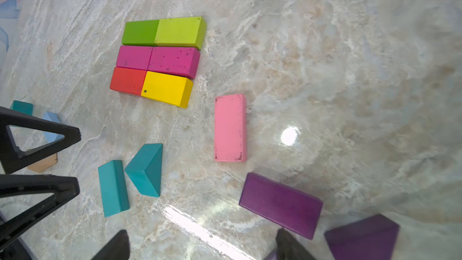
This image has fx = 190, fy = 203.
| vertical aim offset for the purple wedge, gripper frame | Down: 28mm |
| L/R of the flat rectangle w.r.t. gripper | Left |
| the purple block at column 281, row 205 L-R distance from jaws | Right: 60mm |
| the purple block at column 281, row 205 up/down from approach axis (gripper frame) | Down: 31mm |
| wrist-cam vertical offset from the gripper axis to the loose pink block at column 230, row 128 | Up: 10mm |
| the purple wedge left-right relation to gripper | Right |
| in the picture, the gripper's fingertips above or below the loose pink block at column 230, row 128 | Below |
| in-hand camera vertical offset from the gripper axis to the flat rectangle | Up: 55mm |
